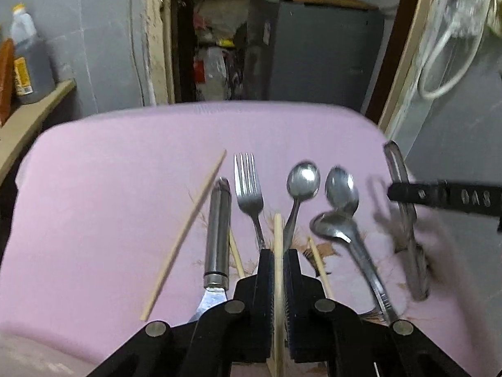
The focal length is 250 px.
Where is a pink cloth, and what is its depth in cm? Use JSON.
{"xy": [96, 194], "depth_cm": 21.1}
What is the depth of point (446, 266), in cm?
20.8
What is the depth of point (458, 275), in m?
0.201
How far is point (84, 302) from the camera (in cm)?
14.6
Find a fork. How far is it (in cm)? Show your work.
Location: (249, 194)
Edge pixels: (238, 204), (263, 198)
Size in pixels = √((263 - 238)² + (204 - 198)²) = 26 px
Physical size ≈ 2.5 cm
Distance = focal length · physical size / size in pixels = 250 · 2.5 / 26 = 24.0 cm
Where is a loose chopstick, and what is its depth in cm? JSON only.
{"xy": [183, 235], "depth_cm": 20.8}
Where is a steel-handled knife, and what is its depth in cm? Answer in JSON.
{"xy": [217, 231], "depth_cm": 21.5}
